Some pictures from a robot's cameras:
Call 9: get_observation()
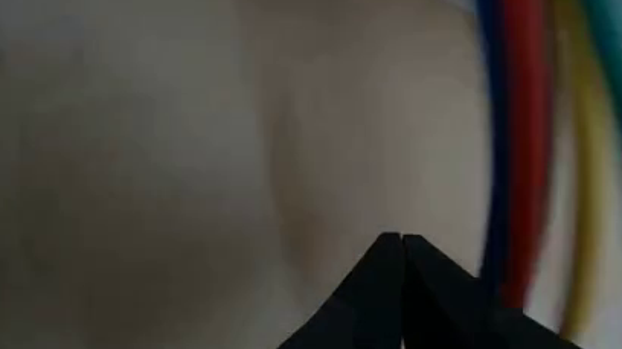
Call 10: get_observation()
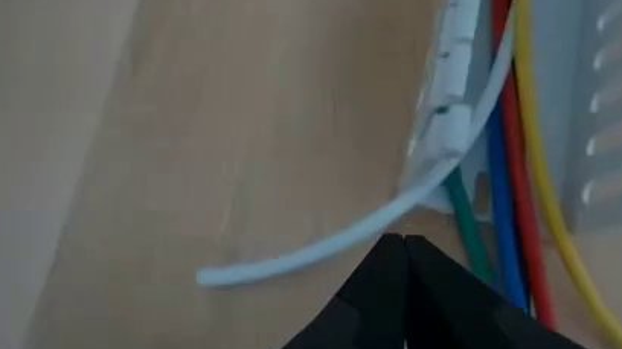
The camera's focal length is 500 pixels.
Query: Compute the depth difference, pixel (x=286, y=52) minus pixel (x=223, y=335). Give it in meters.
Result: 0.02 m.
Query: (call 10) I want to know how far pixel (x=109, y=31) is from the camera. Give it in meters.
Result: 0.16 m.
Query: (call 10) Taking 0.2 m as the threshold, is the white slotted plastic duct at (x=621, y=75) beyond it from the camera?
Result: No.
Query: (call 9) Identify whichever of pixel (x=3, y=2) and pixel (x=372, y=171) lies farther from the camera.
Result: Pixel (x=372, y=171).
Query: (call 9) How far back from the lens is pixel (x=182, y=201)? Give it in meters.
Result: 0.10 m.
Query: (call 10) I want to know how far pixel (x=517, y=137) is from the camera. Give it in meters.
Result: 0.14 m.
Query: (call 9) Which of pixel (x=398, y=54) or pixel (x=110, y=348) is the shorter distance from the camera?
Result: Pixel (x=110, y=348).
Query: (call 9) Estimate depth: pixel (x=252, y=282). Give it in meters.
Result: 0.11 m.
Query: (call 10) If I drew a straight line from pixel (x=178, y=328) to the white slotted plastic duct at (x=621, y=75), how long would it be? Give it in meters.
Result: 0.15 m.
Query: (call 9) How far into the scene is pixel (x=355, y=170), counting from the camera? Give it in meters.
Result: 0.12 m.
